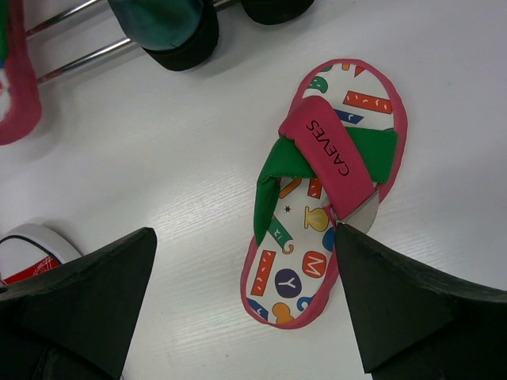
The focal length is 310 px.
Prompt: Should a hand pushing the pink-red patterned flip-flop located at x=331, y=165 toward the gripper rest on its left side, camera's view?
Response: no

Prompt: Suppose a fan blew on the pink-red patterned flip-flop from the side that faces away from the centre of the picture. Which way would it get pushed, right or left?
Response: left

